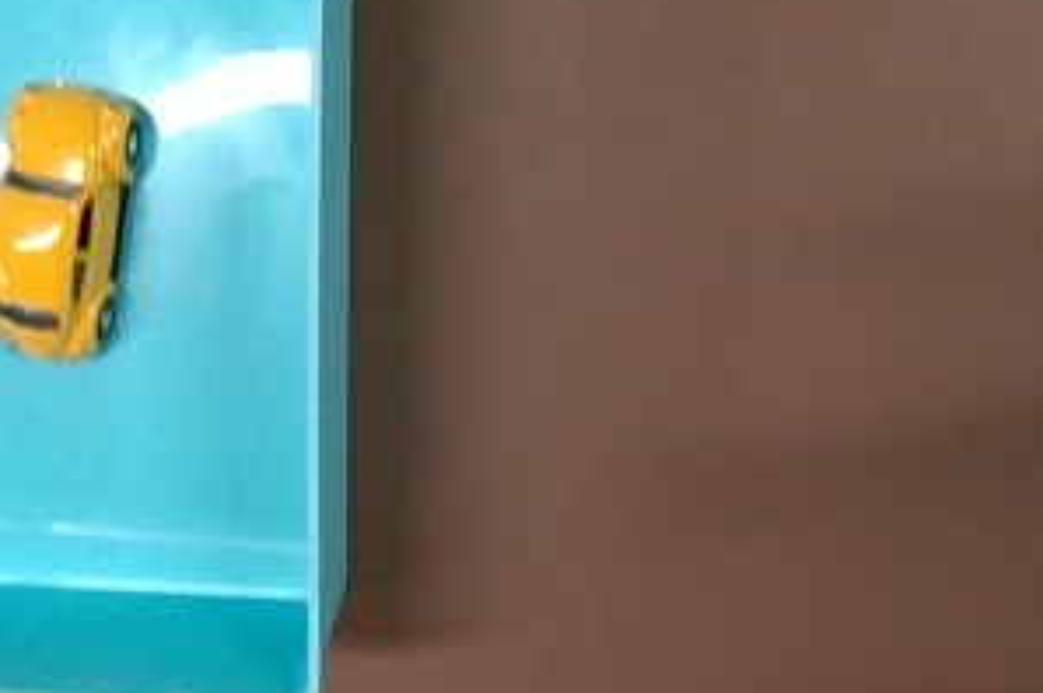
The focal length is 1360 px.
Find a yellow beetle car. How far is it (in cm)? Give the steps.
Location: (75, 141)
Edges: (38, 353), (84, 88)
Size in pixels = √((84 - 38)² + (353 - 88)²) = 269 px
Real size ≈ 10.1 cm
Depth = focal length · real size / size in pixels = 1360 · 10.1 / 269 = 51.1 cm
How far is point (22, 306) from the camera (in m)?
0.507
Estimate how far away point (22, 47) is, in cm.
51.9
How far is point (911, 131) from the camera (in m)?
0.506
